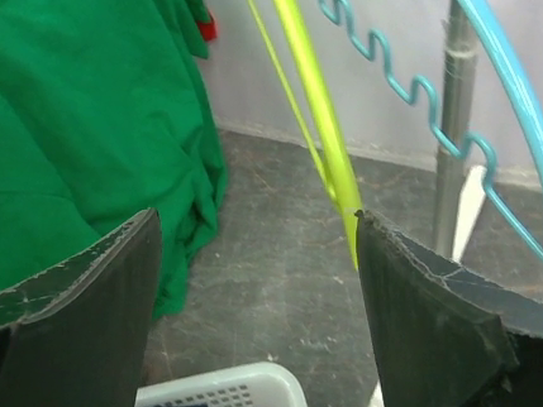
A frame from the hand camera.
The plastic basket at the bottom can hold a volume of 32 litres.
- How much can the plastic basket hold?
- The basket can hold 32 litres.
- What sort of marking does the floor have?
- Small pale speckles
- How much distance separates the camera from the green t-shirt at (x=61, y=116)?
- Approx. 38.9 centimeters.
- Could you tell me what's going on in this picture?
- A gripper with two dark fingers is open near hanging green fabric and brightly coloured plastic hangers, with a pale plastic basket on the grey floor below.
- When you look at this picture and think about how far things are from the camera, which would you say is nearer, the point at (x=203, y=111) or the point at (x=5, y=67)?
- The point at (x=5, y=67).
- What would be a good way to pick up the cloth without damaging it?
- Pinch a loose fold gently
